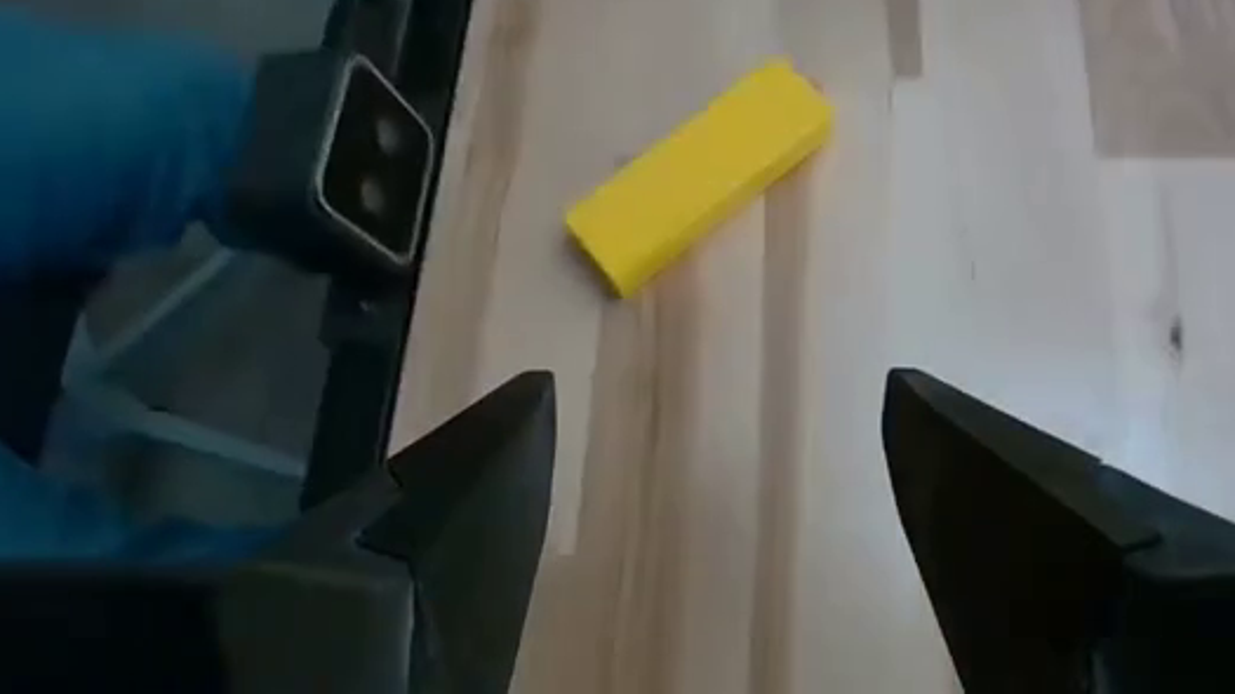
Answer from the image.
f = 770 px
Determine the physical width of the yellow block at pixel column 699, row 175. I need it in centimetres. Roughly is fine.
I'd say 3 centimetres.

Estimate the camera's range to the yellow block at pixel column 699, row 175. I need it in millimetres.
Approximately 201 millimetres.

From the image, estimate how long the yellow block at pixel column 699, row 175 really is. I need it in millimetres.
It measures roughly 77 millimetres.

